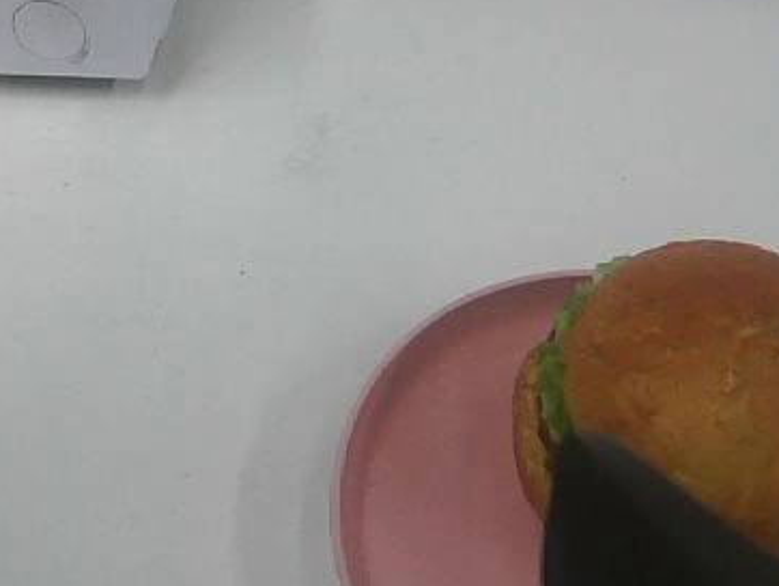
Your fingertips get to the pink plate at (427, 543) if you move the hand 3 inches right, 7 inches down and 8 inches forward.
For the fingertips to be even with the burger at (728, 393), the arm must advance 6 inches.
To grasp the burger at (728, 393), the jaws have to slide right.
